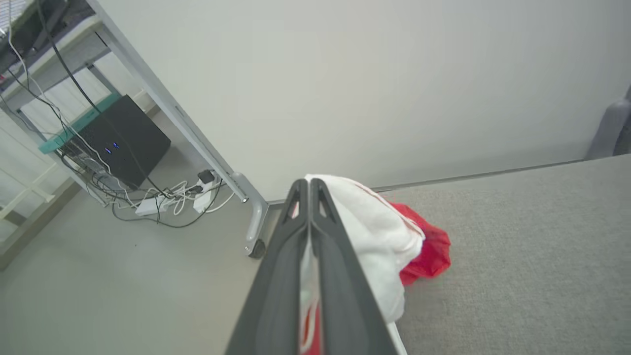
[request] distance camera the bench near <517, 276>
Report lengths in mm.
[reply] 230 mm
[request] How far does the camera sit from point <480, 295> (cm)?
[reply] 23.1 cm
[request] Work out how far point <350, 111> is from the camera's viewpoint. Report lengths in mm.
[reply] 557 mm
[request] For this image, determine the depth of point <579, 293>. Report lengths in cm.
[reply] 20.1 cm
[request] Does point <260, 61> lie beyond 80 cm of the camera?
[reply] no
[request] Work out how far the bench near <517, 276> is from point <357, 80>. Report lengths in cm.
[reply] 41.5 cm
